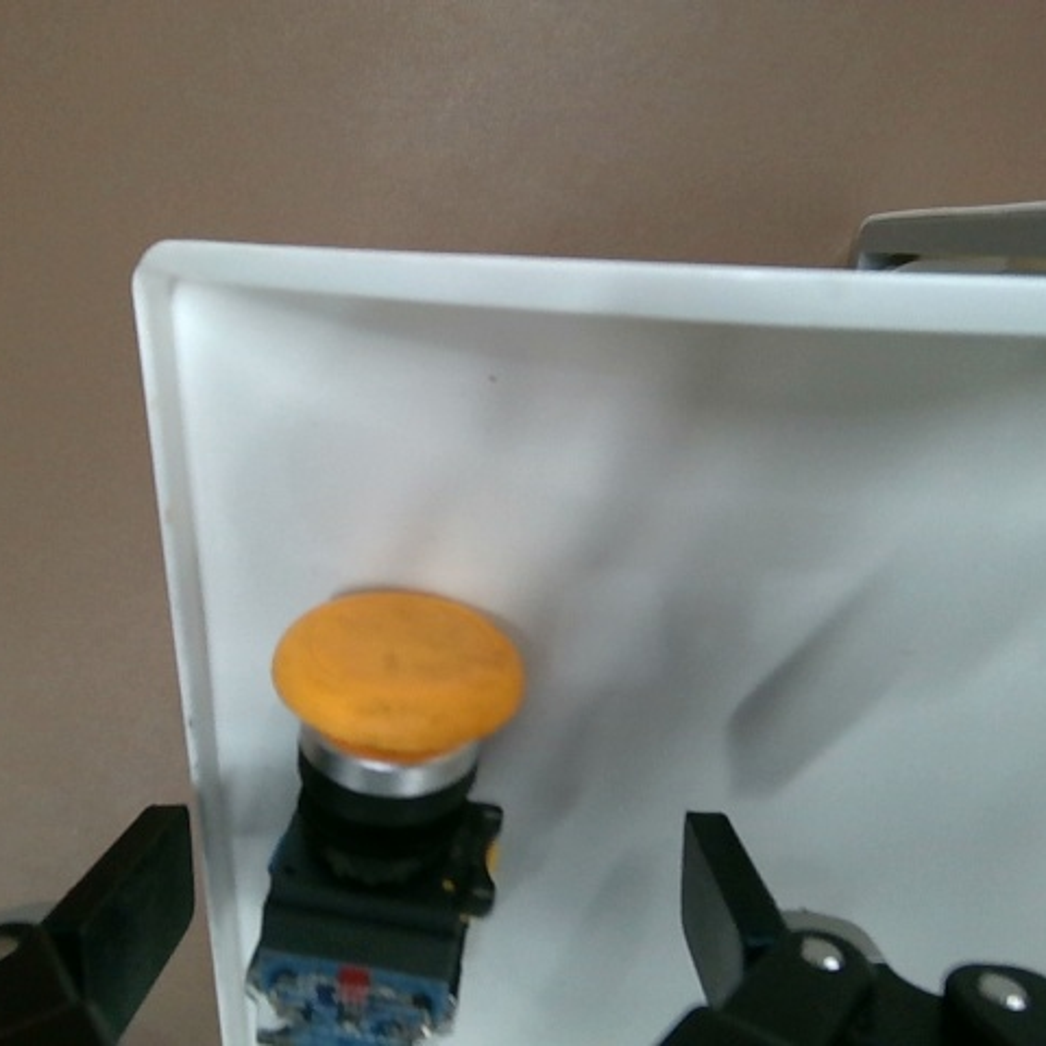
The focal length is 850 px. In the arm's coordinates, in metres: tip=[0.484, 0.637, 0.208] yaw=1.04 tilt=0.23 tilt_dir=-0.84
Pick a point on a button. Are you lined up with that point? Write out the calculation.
Button: at (393, 720)
Going straight down, the gripper lands at: (444, 833)
Offset right in the image ≈ -0.004 m
Offset up in the image ≈ 0.037 m
Image right, in the arm's axes = (cos(yaw), sin(yaw)) = (cos(1.04), sin(1.04)) = (0.506, 0.862)
Image up, in the arm's axes = (-sin(yaw), cos(yaw)) = (-0.862, 0.506)
Move = offset right × image right + offset up × image up = -0.004 × (0.506, 0.862) + 0.037 × (-0.862, 0.506) = (-0.034, 0.015) m
Goal = tip + move = (0.484, 0.637) + (-0.034, 0.015) = (0.450, 0.652) m
Length of the move = √((-0.034)² + 0.015²) = 0.037 m
Lined up (within 0.02 m)? 0.037 ≥ 0.02, so no
